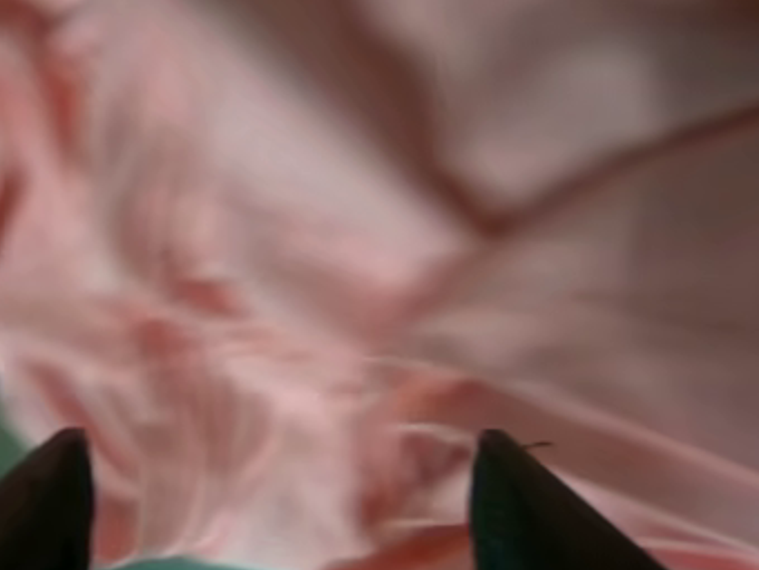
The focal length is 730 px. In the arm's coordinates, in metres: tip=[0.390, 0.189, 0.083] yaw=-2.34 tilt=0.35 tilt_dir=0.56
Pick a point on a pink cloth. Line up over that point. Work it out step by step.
Pink cloth: pixel (351, 144)
Going straight down, the gripper lands at: (390, 285)
Error right in the image ~ -0.008 m
Error up in the image ~ 0.031 m
Image right, in the arm's axes = (cos(yaw), sin(yaw)) = (cos(-2.34), sin(-2.34)) = (-0.696, -0.718)
Image up, in the arm's axes = (-sin(yaw), cos(yaw)) = (0.718, -0.696)
Move = error right * image right + error up * image up = -0.008 * (-0.696, -0.718) + 0.031 * (0.718, -0.696) = (0.028, -0.016) m
Goal = tip + move = (0.390, 0.189) + (0.028, -0.016) = (0.418, 0.173) m
Length of the move = sqrt(0.028**2 + (-0.016)**2) = 0.032 m
Already lined up (within 0.02 m)? 0.032 >= 0.02, so no
